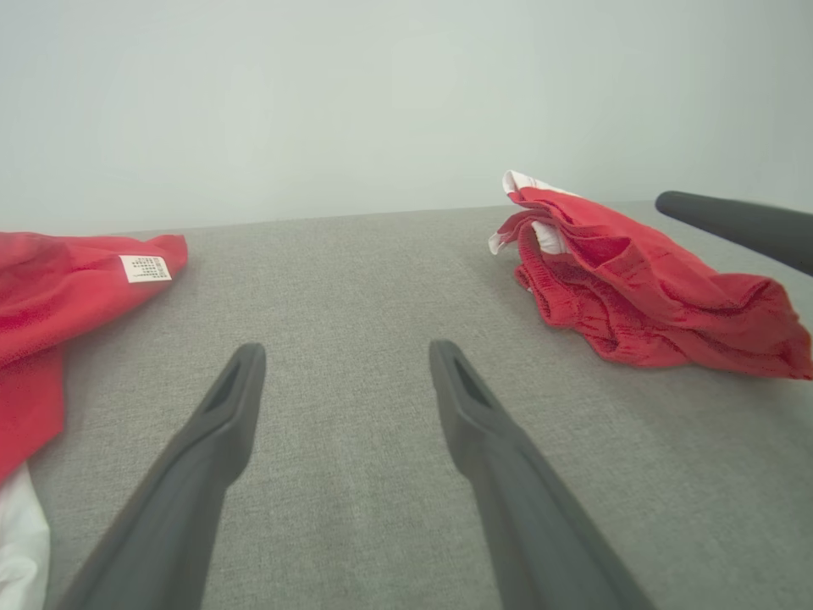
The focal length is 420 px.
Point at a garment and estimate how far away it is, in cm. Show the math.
Pixel: (661, 312)
Edge pixels: (622, 362), (674, 243)
Apparent size = √((674 − 622)² + (362 − 243)²) = 130 px
True size ≈ 7.8 cm
Distance from the camera = focal length × true size ÷ apparent size = 420 × 7.8 ÷ 130 = 25.2 cm
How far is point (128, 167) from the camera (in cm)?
52.1
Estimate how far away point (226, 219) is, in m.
0.58
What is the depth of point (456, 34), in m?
0.50
